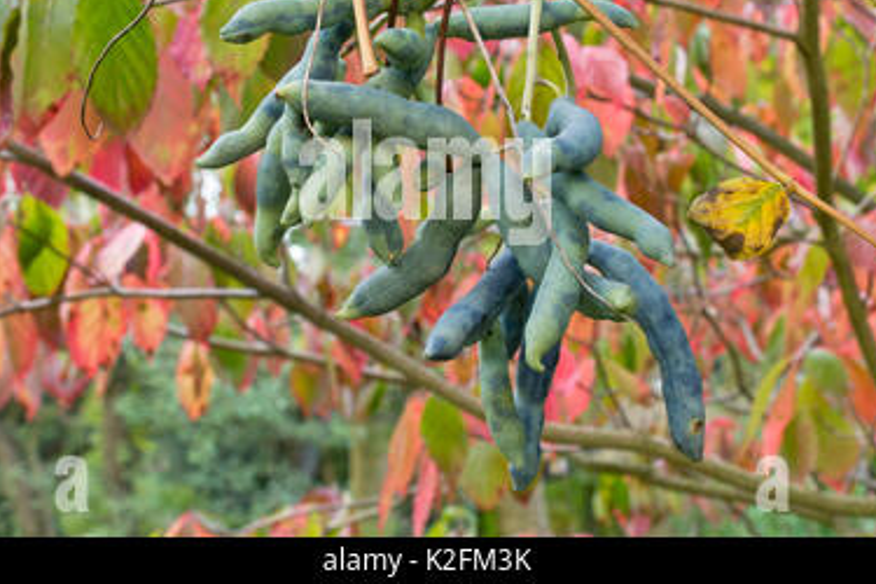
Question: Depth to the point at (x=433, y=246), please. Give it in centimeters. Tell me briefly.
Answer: Somewhere near 62.3 cm.

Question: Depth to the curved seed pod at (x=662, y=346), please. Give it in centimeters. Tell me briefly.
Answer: Somewhere near 60.9 cm.

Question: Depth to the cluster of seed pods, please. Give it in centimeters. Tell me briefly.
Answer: Somewhere near 60.0 cm.

